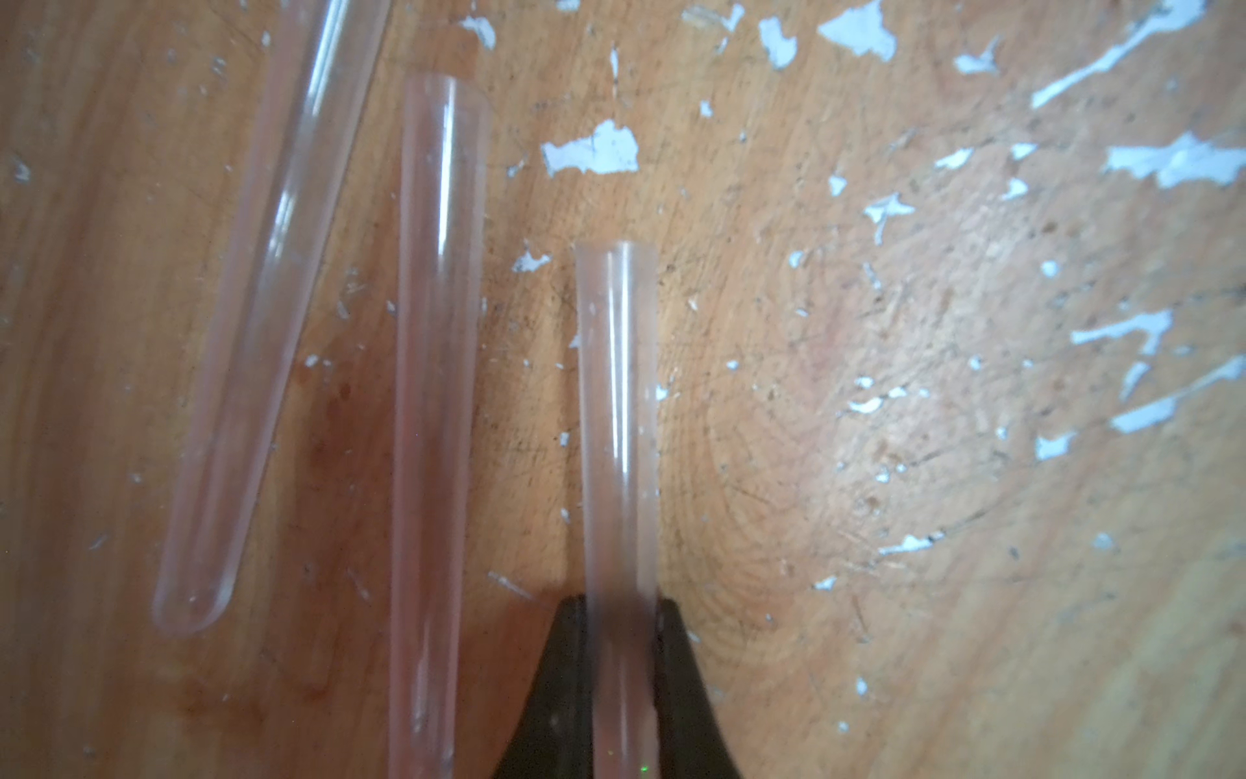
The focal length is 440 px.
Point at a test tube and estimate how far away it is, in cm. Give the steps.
Position in the image: (629, 528)
Endpoints: (583, 511), (656, 509)
Apparent span = sqrt((656 - 583)^2 + (511 - 509)^2) = 73 px
Actual span ≈ 1.6 cm
Distance = focal length * actual span / apparent span = 440 * 1.6 / 73 = 9.6 cm
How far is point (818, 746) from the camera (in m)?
0.096
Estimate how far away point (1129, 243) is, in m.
0.079
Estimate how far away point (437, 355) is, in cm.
9.5
